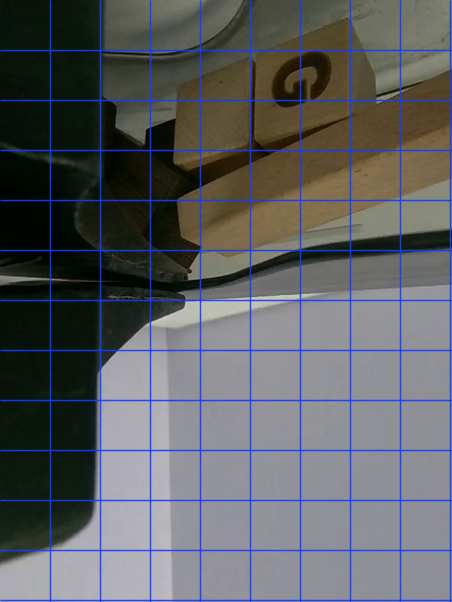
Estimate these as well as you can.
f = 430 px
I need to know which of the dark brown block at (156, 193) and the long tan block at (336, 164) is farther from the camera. The dark brown block.
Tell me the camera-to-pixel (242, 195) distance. 5.2 in.
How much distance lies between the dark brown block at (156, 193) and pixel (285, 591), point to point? 24.4 in.
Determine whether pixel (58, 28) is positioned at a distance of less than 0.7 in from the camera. No.
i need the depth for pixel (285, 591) 22.8 in.
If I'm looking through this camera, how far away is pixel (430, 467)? 18.7 in.
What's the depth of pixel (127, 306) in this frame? 3.6 in.
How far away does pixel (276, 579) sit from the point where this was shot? 23.3 in.
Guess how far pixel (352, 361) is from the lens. 22.0 in.
